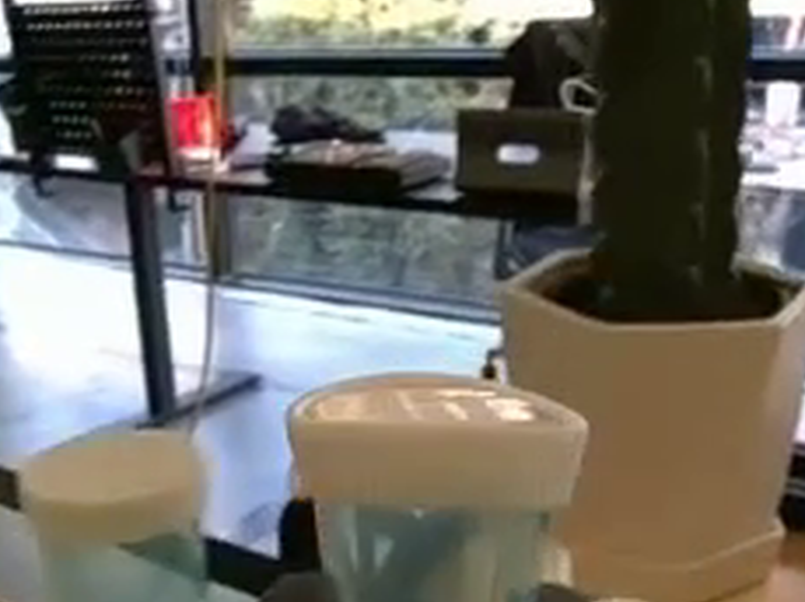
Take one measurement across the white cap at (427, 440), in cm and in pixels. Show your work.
True size ≈ 2.4 cm
Opposite edges: (291, 437), (581, 445)
Apparent size = √((581 − 291)² + (445 − 437)²) = 290 px
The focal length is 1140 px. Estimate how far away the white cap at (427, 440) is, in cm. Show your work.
Depth = focal length × true size ÷ apparent size = 1140 × 2.4 ÷ 290 = 9.4 cm
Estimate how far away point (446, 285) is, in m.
3.586
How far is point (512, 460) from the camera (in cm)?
9.0
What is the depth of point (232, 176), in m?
2.292
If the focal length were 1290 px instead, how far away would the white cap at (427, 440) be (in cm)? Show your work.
Depth = focal length × true size ÷ apparent size = 1290 × 2.4 ÷ 290 = 10.7 cm
